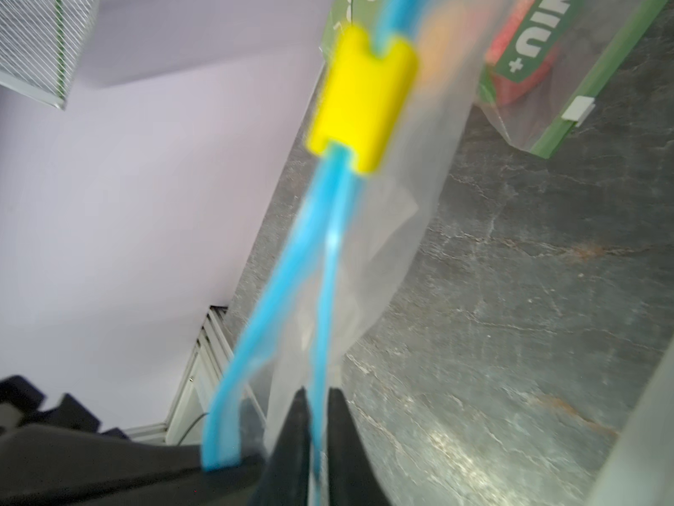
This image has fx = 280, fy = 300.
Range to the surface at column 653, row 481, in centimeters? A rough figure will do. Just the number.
17
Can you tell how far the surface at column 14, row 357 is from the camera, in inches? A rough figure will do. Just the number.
17
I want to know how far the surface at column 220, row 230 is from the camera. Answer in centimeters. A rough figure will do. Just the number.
52
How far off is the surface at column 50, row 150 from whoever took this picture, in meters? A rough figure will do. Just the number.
0.35
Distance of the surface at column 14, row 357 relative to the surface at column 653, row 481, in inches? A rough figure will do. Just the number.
29
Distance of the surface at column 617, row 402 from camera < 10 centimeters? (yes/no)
no
